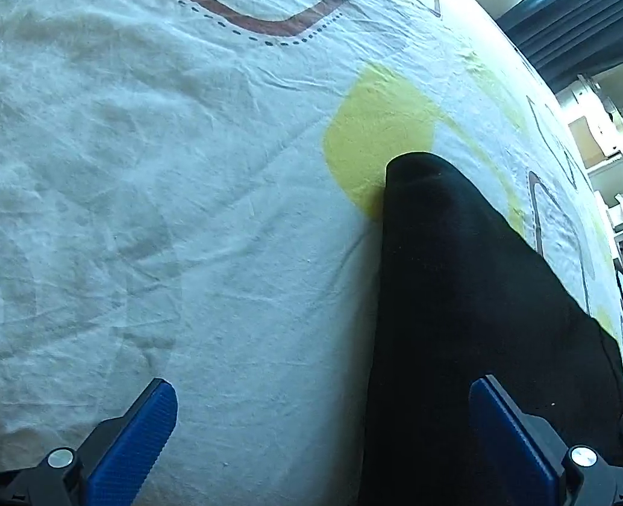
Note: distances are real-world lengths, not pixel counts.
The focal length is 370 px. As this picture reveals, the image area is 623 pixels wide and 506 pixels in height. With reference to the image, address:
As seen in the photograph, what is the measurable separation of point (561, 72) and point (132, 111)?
10.456 feet

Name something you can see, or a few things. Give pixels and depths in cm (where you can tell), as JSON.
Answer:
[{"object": "pants", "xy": [463, 370]}, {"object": "bed sheet", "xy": [113, 159], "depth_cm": 12.9}]

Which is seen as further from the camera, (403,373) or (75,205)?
(403,373)

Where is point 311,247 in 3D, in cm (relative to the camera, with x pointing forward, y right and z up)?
(16.9, 0.0, 0.3)

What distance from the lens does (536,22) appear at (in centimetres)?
197.4

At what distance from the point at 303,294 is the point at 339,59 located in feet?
0.675

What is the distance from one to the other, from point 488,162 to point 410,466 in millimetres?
362

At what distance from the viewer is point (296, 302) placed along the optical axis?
0.154 meters

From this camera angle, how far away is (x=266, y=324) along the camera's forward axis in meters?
0.142

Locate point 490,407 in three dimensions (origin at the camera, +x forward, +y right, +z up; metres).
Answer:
(0.093, 0.053, -0.045)

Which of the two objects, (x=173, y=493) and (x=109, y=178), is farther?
(x=109, y=178)

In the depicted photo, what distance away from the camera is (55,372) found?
0.094 metres

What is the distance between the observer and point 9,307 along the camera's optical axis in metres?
0.091

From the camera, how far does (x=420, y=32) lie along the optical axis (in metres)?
0.442

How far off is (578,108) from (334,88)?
108.86 inches

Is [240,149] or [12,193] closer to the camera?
[12,193]

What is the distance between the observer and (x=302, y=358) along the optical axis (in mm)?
146

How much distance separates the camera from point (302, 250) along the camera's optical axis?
0.545 feet
